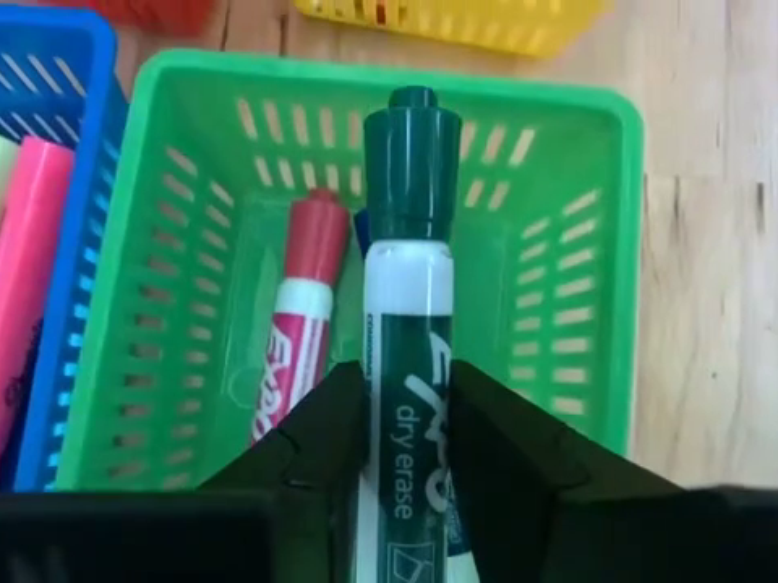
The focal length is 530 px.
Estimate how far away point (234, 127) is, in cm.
13.8
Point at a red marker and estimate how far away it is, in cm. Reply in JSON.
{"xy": [316, 235], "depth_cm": 15.2}
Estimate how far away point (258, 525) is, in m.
0.035
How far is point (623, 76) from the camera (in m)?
0.176
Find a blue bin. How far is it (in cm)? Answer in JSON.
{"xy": [21, 73], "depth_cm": 13.9}
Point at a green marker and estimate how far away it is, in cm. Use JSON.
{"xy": [410, 130], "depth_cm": 9.1}
